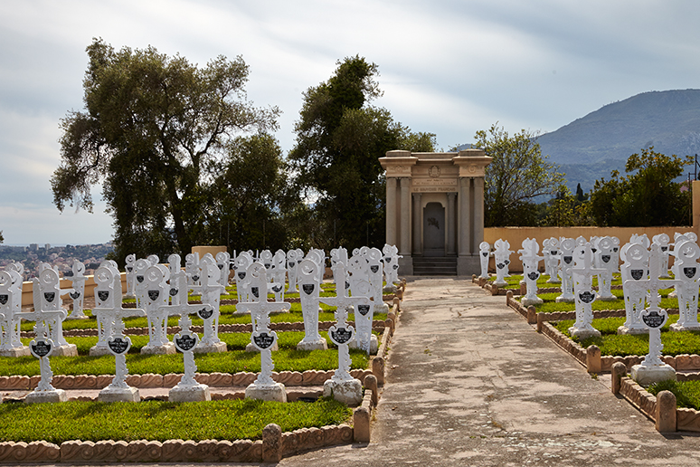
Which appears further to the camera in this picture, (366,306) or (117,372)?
(366,306)

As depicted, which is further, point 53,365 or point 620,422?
point 53,365

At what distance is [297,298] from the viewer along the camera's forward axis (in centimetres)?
2205

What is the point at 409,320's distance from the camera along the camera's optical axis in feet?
58.9

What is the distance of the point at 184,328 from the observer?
14.0 meters

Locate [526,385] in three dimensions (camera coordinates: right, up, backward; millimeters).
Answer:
(2493, -2154, -10367)

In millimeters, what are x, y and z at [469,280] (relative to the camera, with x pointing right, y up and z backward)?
(5144, -2010, -31624)

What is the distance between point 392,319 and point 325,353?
172 inches

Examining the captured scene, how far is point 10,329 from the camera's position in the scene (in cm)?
1375

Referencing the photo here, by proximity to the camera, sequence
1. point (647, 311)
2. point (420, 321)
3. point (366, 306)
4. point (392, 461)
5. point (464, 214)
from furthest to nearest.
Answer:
point (464, 214) > point (420, 321) > point (366, 306) > point (647, 311) > point (392, 461)

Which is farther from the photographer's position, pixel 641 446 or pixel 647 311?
pixel 647 311

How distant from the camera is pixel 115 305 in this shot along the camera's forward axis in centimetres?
1073

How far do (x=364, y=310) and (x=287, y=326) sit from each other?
16.5 feet

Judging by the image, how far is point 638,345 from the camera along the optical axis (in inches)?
468

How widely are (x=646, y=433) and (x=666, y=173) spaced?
3656cm

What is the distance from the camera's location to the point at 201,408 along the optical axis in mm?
8863

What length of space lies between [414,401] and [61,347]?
745cm

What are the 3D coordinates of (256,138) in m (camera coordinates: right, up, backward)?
(-5.21, 5.29, -40.66)

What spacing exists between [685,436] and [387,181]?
2999 cm

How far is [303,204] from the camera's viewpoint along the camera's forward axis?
4408 cm

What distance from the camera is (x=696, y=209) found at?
118 feet

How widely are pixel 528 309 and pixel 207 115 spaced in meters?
27.3

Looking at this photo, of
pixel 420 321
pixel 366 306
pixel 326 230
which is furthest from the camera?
pixel 326 230
